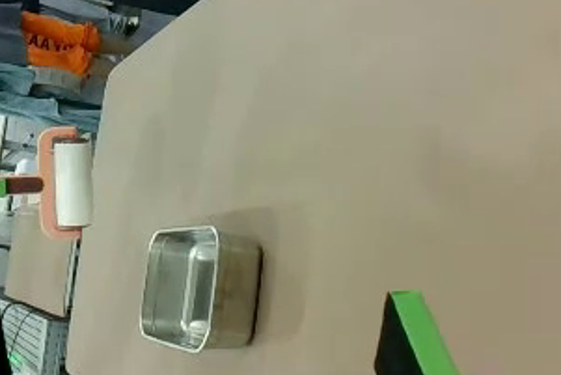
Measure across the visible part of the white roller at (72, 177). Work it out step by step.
Real span ≈ 10.2 cm
Opposite edges: (72, 140), (72, 226)
Span in pixels = 226 - 140 = 86 px
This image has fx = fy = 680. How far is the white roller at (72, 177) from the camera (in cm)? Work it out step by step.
Distance from the camera = focal length × real span / span in pixels = 680 × 10.2 / 86 = 80.7 cm
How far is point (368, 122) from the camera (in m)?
0.558
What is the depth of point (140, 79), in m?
1.135
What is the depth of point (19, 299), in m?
2.604
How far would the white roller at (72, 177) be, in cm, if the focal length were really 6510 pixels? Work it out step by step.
Distance from the camera = focal length × real span / span in pixels = 6510 × 10.2 / 86 = 772.1 cm
